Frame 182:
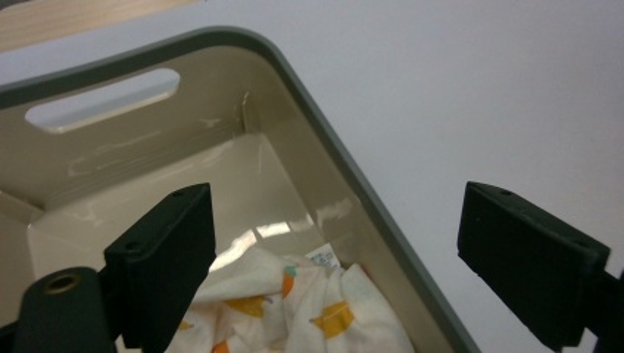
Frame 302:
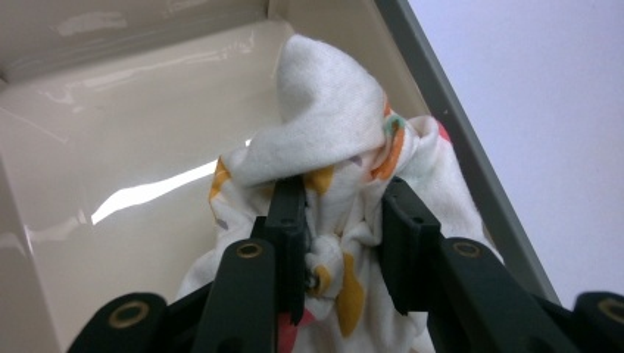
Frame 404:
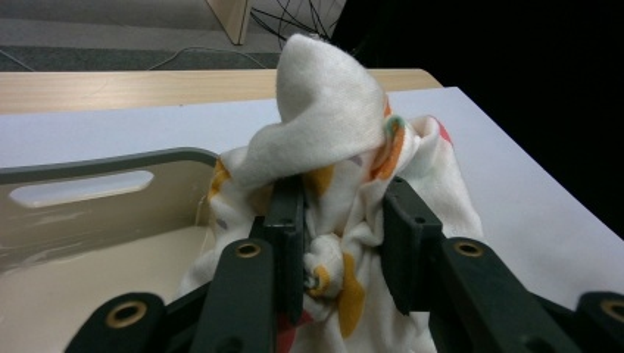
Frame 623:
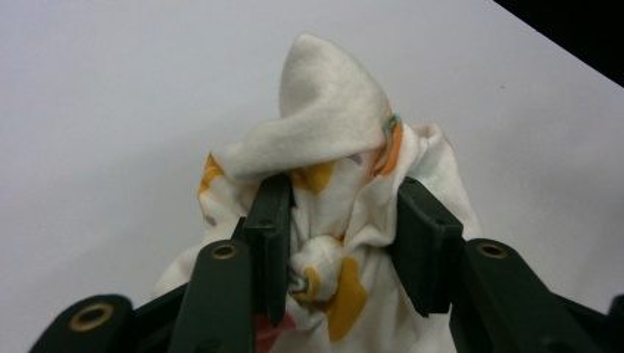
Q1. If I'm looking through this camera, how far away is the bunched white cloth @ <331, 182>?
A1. 91 mm

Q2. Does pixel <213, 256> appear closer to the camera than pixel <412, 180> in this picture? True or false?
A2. True

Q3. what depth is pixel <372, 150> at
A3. 92 mm

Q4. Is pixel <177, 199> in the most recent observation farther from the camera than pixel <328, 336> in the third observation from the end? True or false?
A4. True

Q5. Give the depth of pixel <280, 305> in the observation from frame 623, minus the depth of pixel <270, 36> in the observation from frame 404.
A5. -1873 mm

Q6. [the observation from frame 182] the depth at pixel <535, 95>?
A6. 310 mm

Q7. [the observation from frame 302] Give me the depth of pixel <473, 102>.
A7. 238 mm

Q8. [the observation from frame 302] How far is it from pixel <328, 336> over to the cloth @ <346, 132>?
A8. 57 mm

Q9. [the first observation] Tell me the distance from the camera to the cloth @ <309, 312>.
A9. 164 mm

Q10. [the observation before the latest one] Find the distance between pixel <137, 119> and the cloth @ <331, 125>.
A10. 365 mm

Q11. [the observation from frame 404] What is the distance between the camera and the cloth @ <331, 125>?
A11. 89 mm

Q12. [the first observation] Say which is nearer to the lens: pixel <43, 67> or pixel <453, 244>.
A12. Pixel <453, 244>

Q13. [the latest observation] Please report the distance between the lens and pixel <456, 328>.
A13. 69 mm

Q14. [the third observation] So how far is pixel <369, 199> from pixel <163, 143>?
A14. 336 mm

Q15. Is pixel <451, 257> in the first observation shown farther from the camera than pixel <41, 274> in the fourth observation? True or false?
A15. True

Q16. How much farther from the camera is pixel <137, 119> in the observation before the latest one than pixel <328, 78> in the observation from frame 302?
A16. 291 mm

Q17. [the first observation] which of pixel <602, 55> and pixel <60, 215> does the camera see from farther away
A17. Pixel <602, 55>

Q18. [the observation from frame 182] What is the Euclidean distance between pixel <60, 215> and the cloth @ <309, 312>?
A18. 192 mm

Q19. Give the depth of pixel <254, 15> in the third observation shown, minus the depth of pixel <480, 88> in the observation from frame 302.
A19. 1750 mm

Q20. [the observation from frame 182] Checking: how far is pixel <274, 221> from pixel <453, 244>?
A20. 136 mm

